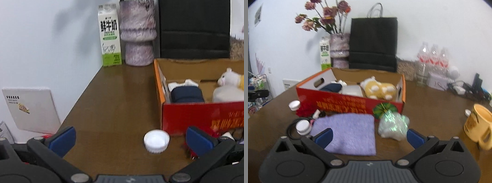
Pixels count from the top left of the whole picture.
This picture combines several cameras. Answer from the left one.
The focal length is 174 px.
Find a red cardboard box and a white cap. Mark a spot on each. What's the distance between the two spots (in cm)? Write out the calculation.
Red cardboard box: pixel (226, 113), depth ≈ 26.0 cm
White cap: pixel (156, 141), depth ≈ 26.5 cm
Difference in the image plane ≈ 12.8 cm
Depth difference = 26.5 - 26.0 = 0.5 cm
Total distance = √(difference in the image plane² + depth difference²) = √(12.8² + 0.5²) = 12.8 cm
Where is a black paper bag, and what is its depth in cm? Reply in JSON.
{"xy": [194, 17], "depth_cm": 53.8}
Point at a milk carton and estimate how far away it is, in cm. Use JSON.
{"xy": [109, 36], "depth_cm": 61.6}
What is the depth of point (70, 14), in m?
0.69
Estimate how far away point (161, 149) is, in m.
0.26
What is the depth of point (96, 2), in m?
0.66
